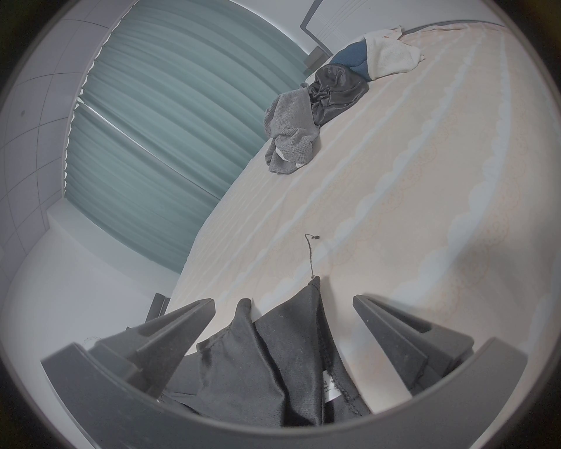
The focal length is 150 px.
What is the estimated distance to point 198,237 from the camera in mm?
1116

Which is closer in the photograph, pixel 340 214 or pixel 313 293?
pixel 313 293

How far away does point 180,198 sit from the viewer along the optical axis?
1.500 m

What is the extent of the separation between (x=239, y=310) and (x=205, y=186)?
1.597 meters

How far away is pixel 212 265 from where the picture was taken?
0.398m

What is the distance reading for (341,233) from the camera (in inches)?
5.16

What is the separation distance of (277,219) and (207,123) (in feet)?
4.776

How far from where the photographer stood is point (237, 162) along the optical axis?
4.617 feet

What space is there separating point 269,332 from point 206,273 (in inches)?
13.94

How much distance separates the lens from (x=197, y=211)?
63.74 inches

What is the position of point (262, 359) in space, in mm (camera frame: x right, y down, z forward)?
(-15, 112, 101)

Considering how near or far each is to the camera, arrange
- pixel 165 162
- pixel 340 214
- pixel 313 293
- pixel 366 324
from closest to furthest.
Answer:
1. pixel 366 324
2. pixel 313 293
3. pixel 340 214
4. pixel 165 162

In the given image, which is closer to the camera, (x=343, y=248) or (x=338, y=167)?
(x=343, y=248)

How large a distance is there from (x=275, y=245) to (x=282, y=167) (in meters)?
0.178

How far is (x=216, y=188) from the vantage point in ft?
4.957

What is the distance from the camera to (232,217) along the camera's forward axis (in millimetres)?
503

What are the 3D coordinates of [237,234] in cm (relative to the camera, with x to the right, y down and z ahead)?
(-10.5, 2.2, 36.0)

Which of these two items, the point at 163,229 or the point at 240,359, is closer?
the point at 240,359

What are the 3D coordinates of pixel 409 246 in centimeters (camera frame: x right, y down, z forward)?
(8.4, 1.4, 8.0)

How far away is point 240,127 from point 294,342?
154.7cm

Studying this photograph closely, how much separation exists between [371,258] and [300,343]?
79 millimetres

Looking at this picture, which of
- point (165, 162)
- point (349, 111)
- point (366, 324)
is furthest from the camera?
point (165, 162)

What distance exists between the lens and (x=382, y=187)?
11.8 centimetres
